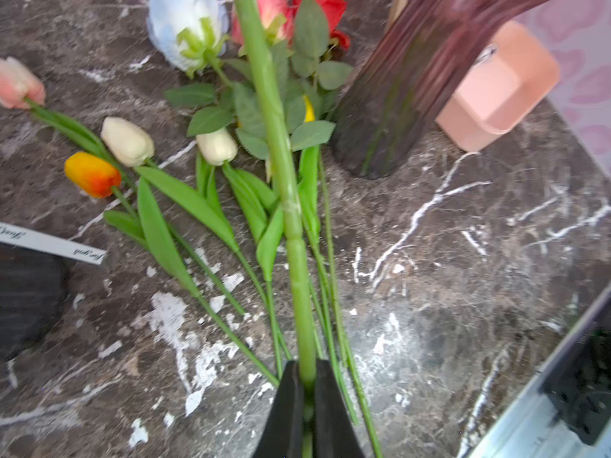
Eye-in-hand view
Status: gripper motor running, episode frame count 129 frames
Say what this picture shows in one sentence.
A gripper holds a long green stem above a dark marbled surface where several tulips and roses lie near a tinted vase.
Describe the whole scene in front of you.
Your gripper is holding a green stem over a dark brown surface with white marbling. Tulips in pink, white and orange lie on it, along with roses in red, pink and pale blue. A pinkish-purple vase and a small peach-coloured container are at the upper right, and part of a dark object is at the left edge.
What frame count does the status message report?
The status message reports 129 frames.
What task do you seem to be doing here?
Arranging flowers in a vase
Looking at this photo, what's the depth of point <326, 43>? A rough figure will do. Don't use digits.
thirty-one centimetres
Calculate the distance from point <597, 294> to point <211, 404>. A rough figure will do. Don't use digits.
fifty centimetres
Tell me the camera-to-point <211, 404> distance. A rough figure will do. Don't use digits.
twenty-three centimetres
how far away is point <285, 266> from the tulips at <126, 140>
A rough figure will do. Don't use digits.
nineteen centimetres
